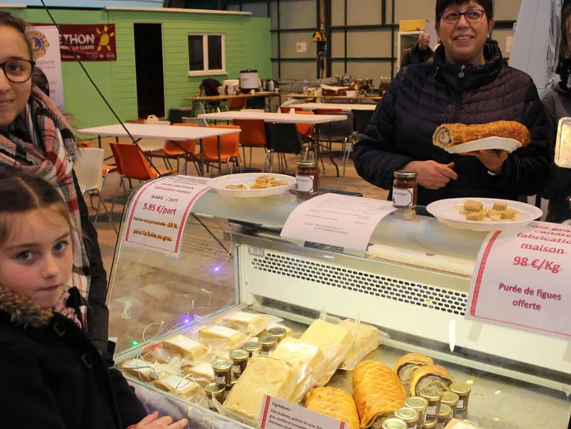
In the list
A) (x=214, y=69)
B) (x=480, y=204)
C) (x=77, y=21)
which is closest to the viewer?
(x=480, y=204)

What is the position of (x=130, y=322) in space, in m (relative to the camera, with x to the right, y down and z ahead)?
(-0.52, 0.36, 2.05)

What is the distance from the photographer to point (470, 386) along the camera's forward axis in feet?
5.14

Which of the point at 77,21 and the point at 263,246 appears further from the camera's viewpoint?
the point at 77,21

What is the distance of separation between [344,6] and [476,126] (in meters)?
16.9

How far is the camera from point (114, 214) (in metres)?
7.23

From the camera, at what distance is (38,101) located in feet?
5.72

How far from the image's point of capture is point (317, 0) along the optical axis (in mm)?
17720

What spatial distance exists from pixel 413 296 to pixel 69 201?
103cm

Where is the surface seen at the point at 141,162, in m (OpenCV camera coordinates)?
(-1.51, -0.55, 6.38)

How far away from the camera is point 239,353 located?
1774 millimetres

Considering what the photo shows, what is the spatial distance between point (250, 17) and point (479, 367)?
17505 millimetres

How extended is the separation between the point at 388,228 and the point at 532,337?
1.46 ft

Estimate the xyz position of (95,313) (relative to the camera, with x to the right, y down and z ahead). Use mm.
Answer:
(-561, 290, 1800)

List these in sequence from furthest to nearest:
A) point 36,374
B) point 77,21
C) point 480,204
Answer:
1. point 77,21
2. point 480,204
3. point 36,374

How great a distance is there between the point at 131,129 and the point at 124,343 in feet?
20.6

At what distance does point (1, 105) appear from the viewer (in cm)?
157

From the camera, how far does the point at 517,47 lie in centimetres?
434

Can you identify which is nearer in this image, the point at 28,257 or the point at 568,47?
the point at 28,257

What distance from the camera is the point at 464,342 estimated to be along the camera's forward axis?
1647 mm

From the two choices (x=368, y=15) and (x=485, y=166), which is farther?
(x=368, y=15)

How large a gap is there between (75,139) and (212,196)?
1.55ft

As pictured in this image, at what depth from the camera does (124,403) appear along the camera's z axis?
4.92 ft
